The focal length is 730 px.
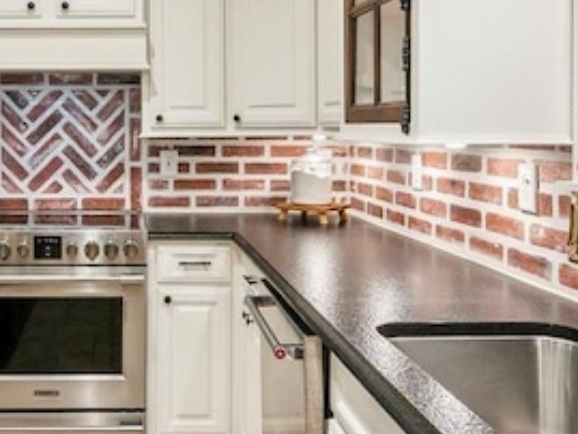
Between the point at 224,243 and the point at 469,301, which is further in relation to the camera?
the point at 224,243

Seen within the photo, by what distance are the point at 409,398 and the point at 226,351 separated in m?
1.85

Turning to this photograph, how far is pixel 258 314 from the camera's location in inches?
86.9

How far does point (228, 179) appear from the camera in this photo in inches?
135

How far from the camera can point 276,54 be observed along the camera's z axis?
3.04 m

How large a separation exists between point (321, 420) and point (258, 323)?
58 centimetres

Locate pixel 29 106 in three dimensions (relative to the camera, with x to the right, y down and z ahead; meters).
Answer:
(-1.23, -0.52, 3.26)

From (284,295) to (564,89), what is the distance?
808 mm

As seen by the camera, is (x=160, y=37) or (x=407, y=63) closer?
(x=407, y=63)

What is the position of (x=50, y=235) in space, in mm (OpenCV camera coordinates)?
(-920, 74, 2715)

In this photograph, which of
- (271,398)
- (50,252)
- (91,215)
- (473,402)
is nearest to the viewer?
(473,402)

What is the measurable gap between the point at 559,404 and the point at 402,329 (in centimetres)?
33

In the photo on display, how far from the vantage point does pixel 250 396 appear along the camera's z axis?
102 inches

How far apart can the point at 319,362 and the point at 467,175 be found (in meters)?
0.92

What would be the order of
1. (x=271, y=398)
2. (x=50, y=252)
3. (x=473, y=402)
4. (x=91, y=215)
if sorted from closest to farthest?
(x=473, y=402), (x=271, y=398), (x=50, y=252), (x=91, y=215)

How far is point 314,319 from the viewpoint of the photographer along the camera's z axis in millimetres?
1606

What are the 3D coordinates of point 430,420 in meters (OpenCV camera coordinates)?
(0.19, 0.28, 1.10)

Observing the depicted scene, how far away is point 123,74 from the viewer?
3321 millimetres

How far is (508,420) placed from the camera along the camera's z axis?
5.17 feet

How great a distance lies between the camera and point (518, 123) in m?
1.79

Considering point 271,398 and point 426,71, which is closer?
point 426,71

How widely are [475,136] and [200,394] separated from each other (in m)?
1.66

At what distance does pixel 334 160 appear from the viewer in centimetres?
349
